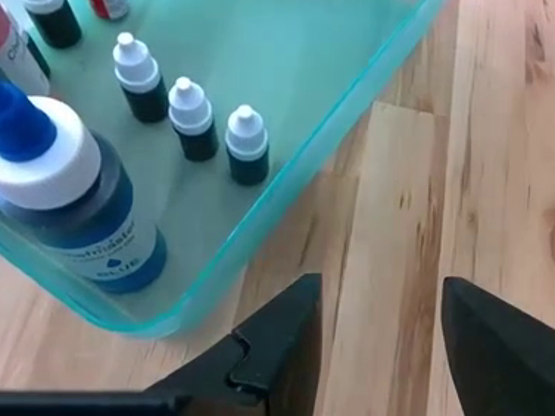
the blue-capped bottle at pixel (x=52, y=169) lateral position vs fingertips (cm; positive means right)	-9
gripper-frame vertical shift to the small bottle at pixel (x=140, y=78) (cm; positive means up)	4
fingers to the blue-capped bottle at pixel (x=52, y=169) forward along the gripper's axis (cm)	2
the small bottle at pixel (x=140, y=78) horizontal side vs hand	left
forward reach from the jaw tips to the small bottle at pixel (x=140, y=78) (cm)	13
